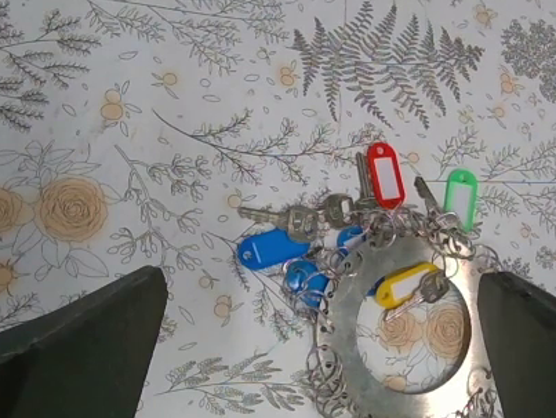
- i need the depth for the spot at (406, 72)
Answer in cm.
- 39.5cm
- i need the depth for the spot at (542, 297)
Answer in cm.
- 11.4cm
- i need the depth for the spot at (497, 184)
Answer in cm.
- 39.6cm
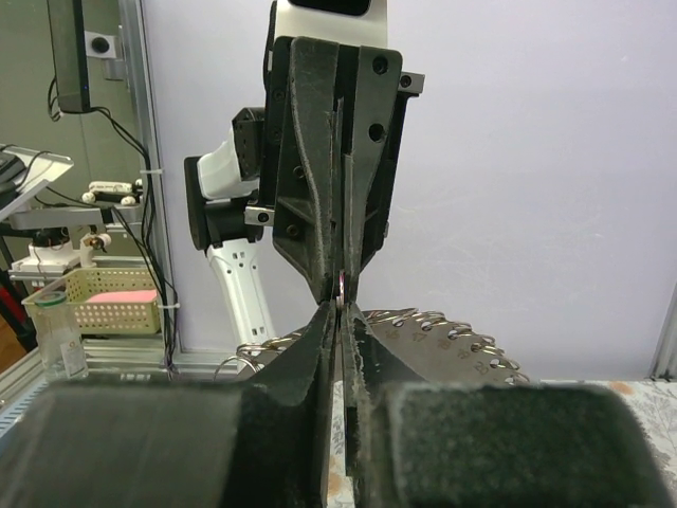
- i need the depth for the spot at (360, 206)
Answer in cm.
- 16.7cm
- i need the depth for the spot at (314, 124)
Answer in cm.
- 18.0cm
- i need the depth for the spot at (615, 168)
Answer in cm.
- 73.2cm
